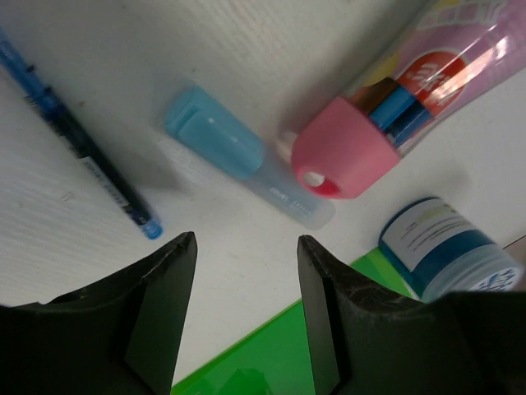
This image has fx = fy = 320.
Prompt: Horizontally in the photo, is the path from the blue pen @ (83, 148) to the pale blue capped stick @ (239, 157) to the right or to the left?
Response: Right.

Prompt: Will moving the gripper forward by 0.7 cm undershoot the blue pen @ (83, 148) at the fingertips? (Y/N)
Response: Y.

